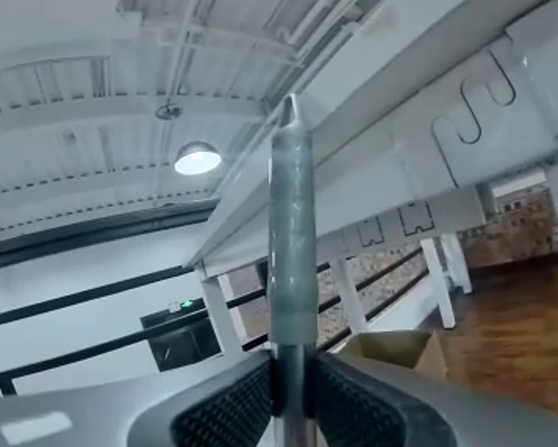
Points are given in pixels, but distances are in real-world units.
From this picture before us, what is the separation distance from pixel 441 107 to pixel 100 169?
4.756 meters

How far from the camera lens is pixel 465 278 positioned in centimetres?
134.8

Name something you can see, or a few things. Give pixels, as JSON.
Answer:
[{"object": "grey grip", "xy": [291, 236]}]

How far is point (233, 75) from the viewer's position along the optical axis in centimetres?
270.6

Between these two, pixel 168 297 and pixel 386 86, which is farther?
pixel 168 297

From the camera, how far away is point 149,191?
500.0cm

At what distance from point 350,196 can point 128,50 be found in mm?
2801

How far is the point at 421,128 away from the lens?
0.096 meters

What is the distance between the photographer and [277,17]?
78.96 inches

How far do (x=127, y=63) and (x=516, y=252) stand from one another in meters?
3.798

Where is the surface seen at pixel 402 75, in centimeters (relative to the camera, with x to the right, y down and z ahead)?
(5.2, -6.5, 8.6)

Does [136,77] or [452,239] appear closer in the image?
[452,239]

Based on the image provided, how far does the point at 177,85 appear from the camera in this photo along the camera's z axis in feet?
8.319

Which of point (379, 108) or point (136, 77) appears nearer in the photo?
point (379, 108)

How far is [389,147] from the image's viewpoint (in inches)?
4.40

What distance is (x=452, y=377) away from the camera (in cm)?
68.0

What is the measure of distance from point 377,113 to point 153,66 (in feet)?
9.731

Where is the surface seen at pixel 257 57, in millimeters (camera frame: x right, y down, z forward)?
(-255, -1790, 2285)
